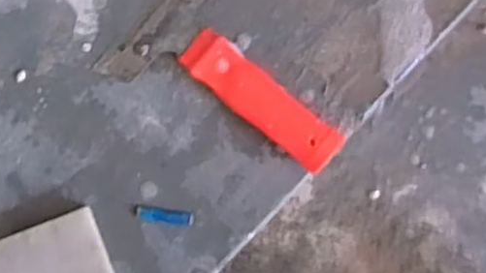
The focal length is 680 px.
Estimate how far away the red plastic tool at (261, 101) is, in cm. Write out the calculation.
Edges: (190, 43), (331, 159)
Actual span across the view: about 11.9 cm
Apparent span = sqrt((331 - 190)^2 + (159 - 43)^2) = 183 px
Distance from the camera = focal length * actual span / apparent span = 680 * 11.9 / 183 = 44.2 cm
